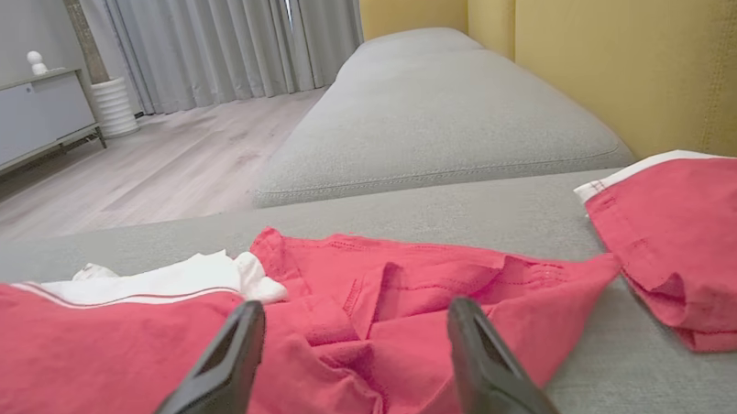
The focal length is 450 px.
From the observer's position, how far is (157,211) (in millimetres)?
1640

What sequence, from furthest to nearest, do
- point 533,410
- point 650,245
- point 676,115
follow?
point 676,115 > point 650,245 > point 533,410

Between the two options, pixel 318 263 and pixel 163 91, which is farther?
pixel 163 91

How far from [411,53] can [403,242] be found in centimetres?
139.8

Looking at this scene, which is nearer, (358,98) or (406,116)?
(406,116)

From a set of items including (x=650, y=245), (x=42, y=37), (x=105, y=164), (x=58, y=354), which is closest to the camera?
(x=58, y=354)

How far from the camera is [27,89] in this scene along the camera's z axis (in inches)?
91.62

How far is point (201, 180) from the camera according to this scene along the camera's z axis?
190.5cm

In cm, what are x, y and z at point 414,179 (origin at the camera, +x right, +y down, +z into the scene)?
(6.1, -3.4, 61.6)

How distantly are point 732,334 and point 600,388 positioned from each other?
0.225 feet

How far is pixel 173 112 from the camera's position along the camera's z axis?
3.81 m

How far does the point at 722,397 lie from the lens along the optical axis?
185 mm

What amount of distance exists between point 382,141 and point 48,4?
3.33 metres

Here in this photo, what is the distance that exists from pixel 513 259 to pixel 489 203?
5.10 inches

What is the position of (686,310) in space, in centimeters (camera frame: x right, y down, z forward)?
(14.8, 4.8, 20.8)

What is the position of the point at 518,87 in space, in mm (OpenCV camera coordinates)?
(273, -215, 879)

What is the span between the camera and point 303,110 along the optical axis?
2.96 metres

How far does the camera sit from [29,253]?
1.482 feet

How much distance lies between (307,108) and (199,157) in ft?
3.08

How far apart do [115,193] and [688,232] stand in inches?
82.42

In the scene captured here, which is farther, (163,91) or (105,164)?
(163,91)

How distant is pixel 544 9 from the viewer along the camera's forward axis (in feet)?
3.77

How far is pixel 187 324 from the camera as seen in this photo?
0.20m
